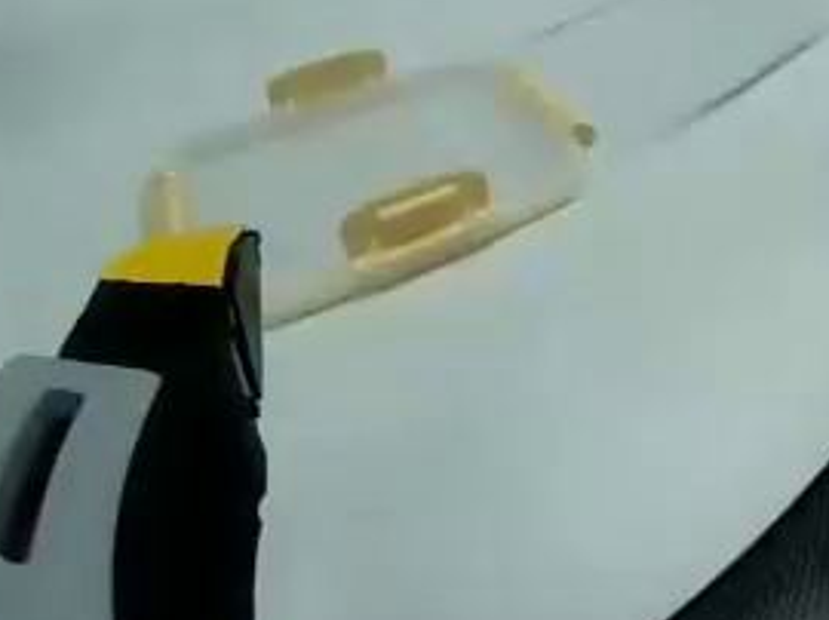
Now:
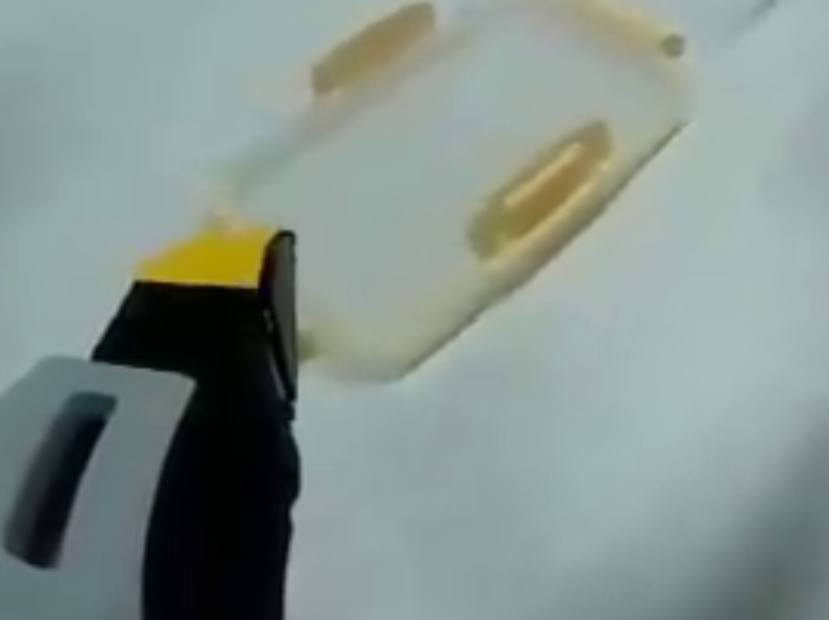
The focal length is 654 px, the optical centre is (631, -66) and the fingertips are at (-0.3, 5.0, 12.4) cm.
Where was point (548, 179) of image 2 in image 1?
[420, 205]
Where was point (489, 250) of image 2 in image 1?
[359, 250]
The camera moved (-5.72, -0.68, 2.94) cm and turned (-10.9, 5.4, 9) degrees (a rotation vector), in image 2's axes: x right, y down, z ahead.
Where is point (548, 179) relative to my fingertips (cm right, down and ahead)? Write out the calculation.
Same point in image 1: (420, 205)
Lens distortion: too large to triangulate
Depth by eye ≈ 18.7 cm
Right of the camera ≈ -2.5 cm
Down from the camera ≈ 7.4 cm
Offset = (right, down, depth) - fingertips = (-2.5, 7.4, 18.7) - (-0.3, 5.0, 12.4) = (-2.2, 2.4, 6.3) cm
Between the fingers? no
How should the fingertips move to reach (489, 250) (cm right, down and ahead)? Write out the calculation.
Same point in image 1: (359, 250)
Lens distortion: too large to triangulate
Depth by eye ≈ 17.7 cm
Right of the camera ≈ -4.3 cm
Down from the camera ≈ 9.5 cm
Offset = (right, down, depth) - fingertips = (-4.3, 9.5, 17.7) - (-0.3, 5.0, 12.4) = (-4.0, 4.5, 5.3) cm
Between the fingers? no
